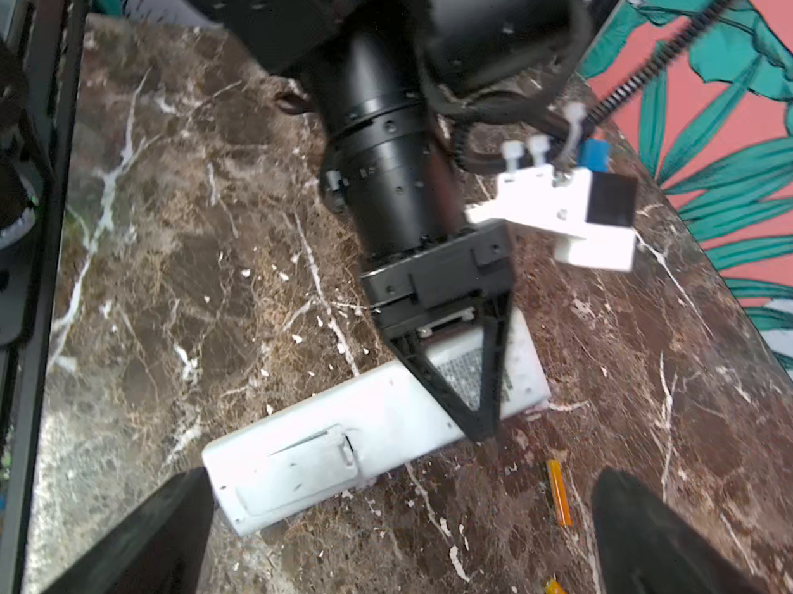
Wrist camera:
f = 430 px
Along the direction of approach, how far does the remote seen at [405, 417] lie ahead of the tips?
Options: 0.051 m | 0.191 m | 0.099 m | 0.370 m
0.099 m
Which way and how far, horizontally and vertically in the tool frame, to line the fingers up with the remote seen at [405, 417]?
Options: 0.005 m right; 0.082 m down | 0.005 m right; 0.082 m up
0.005 m right; 0.082 m down
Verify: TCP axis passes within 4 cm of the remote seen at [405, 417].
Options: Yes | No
No
